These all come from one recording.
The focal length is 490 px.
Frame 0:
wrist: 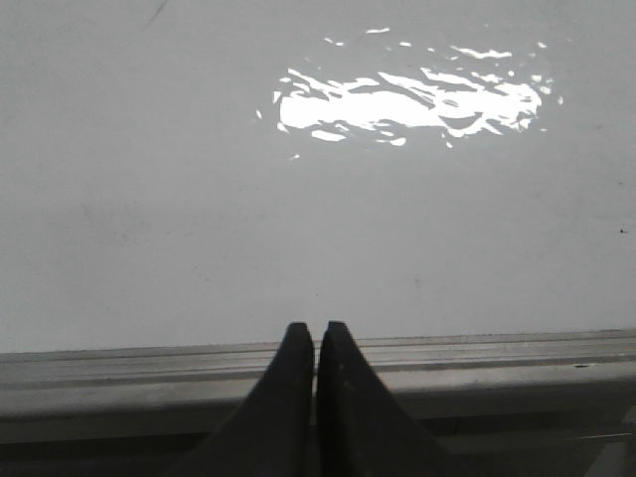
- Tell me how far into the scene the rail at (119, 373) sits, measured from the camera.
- 6.3 inches
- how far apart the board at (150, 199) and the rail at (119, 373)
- 2.3 inches
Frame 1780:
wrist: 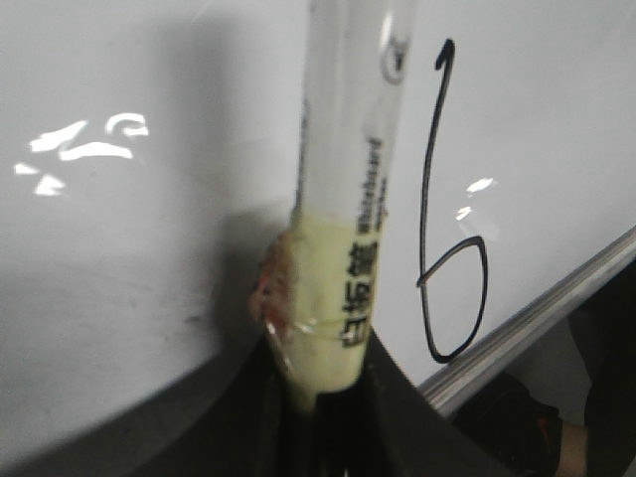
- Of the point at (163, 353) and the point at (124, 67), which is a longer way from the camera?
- the point at (163, 353)
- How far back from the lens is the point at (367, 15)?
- 2.7 inches
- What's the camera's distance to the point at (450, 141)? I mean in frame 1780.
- 5.9 inches
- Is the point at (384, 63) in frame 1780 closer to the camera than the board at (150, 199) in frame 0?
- yes
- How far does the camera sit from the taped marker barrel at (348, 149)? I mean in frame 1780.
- 2.9 inches
